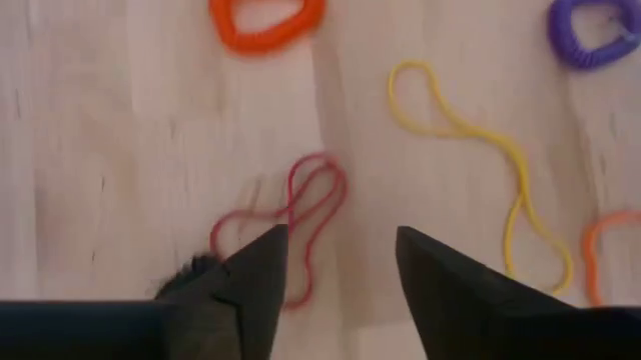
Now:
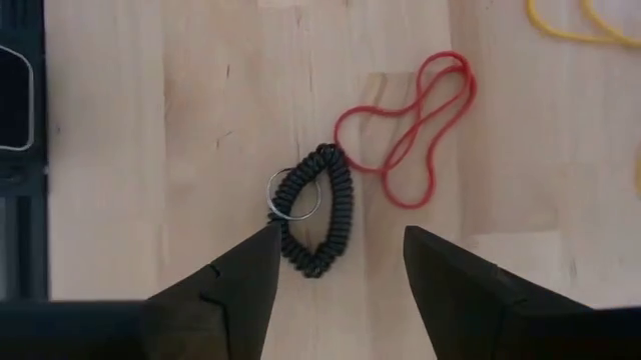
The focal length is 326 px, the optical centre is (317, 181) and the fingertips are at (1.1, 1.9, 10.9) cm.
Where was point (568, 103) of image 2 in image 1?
[435, 194]
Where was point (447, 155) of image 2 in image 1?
[325, 251]
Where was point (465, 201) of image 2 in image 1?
[344, 296]
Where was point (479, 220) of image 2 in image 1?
[359, 314]
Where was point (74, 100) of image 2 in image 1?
out of view
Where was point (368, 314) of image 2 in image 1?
out of view
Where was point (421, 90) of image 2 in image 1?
[293, 191]
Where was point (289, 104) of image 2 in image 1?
[166, 211]
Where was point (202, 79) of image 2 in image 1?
[76, 191]
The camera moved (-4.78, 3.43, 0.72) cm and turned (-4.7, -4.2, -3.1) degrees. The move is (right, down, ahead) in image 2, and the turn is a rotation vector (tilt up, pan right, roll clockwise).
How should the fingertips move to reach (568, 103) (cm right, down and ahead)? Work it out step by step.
Match in image 1: (435, 194)
Lens distortion: small
Corrected for the turn = (435, 194) rotated by (4.7, 4.2, 3.1) degrees = (463, 174)
Parallax in x = 463 - 568 = -105 px
Pixels from centre = 463 - 317 = 146 px
Depth = (focal length * move right - pixels from centre * move ahead) / parallax = (326 * (-4.78) - 146 * 0.72) / (-105) = (-1558.28 - 105.12) / (-105) = -1663.4 / (-105) = 15.8 cm
Right of the camera = (x - centre x) * depth / focal length = (568 - 317) * 15.8 / 326 = 12.2 cm
Down from the camera = (y - centre y) * depth / focal length = (103 - 181) * 15.8 / 326 = -3.8 cm
Offset = (right, down, depth) - fingertips = (12.2, -3.8, 15.8) - (1.1, 1.9, 10.9) = (11.1, -5.7, 4.9) cm
Would closing now pinch that exact spot? no
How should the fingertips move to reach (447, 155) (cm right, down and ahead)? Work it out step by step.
Match in image 1: (325, 251)
Lens distortion: small
Corrected for the turn = (325, 251) rotated by (4.7, 4.2, 3.1) degrees = (346, 225)
Parallax in x = 346 - 447 = -101 px
Pixels from centre = 346 - 317 = 29 px
Depth = (focal length * move right - pixels from centre * move ahead) / parallax = (326 * (-4.78) - 29 * 0.72) / (-101) = (-1558.28 - 20.88) / (-101) = -1579.16 / (-101) = 15.6 cm
Right of the camera = (x - centre x) * depth / focal length = (447 - 317) * 15.6 / 326 = 6.2 cm
Down from the camera = (y - centre y) * depth / focal length = (155 - 181) * 15.6 / 326 = -1.2 cm
Offset = (right, down, depth) - fingertips = (6.2, -1.2, 15.6) - (1.1, 1.9, 10.9) = (5.1, -3.1, 4.7) cm
Would closing now pinch that exact spot? no
